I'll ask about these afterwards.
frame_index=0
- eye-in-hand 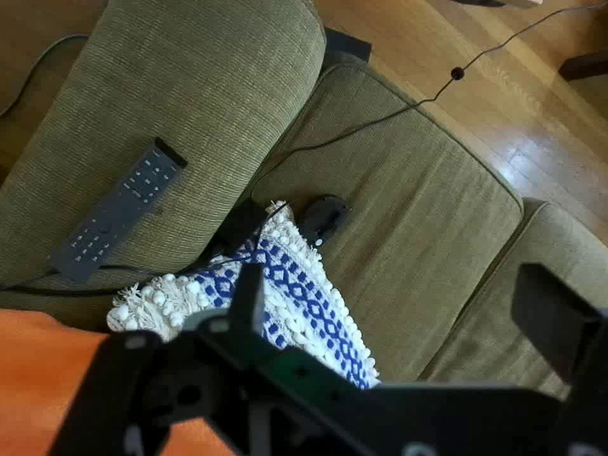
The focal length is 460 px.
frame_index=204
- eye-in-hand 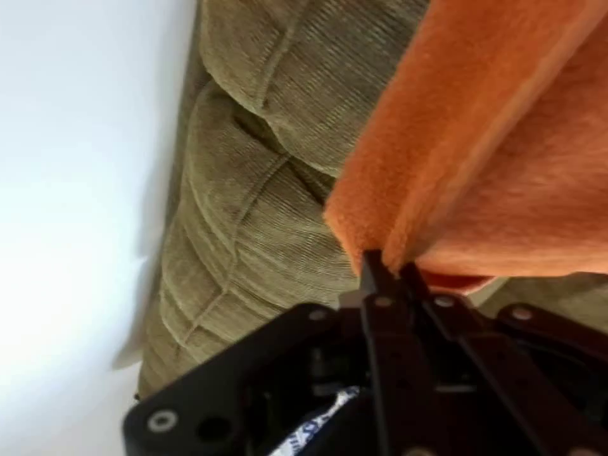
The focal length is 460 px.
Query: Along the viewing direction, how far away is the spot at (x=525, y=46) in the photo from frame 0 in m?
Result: 1.414 m or so.
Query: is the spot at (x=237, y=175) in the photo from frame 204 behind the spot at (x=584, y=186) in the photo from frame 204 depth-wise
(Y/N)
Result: Y
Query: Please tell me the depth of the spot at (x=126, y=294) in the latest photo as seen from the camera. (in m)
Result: It's roughly 0.702 m from the lens.
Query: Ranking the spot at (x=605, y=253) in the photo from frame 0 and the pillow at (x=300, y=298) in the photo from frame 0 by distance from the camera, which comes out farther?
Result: That's the spot at (x=605, y=253) in the photo from frame 0.
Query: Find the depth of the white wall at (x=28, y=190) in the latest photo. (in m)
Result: Roughly 0.449 m from the viewpoint.
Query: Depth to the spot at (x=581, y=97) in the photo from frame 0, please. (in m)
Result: I'd estimate 1.487 m.
